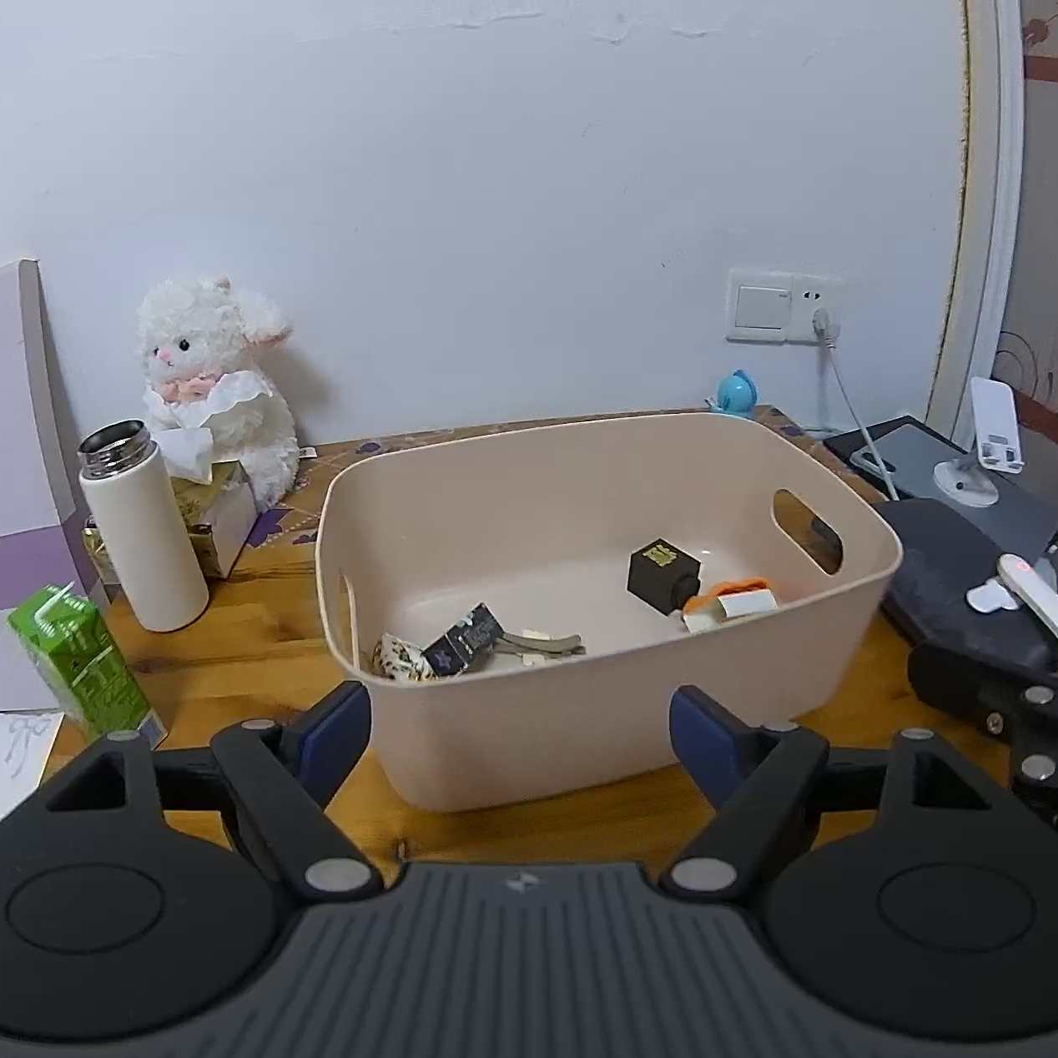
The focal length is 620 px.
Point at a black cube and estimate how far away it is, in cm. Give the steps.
Pixel: (662, 574)
Opposite edges: (631, 556), (694, 596)
Apparent size = sqrt((694 - 631)^2 + (596 - 556)^2) = 75 px
True size ≈ 5.2 cm
Depth = focal length * true size / apparent size = 620 * 5.2 / 75 = 43.0 cm
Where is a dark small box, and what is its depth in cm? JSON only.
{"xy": [464, 647], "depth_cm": 35.8}
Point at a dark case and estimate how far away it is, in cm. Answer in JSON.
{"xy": [963, 585], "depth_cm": 36.7}
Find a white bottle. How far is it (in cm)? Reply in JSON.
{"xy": [143, 535], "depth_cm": 37.4}
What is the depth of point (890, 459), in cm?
69.8
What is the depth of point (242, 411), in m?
0.509
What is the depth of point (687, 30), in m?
0.477
